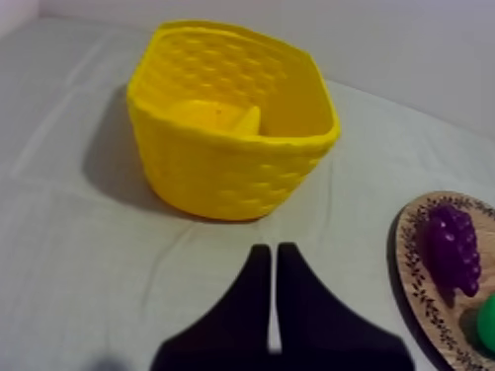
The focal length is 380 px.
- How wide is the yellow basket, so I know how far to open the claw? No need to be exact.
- 18 cm or so.
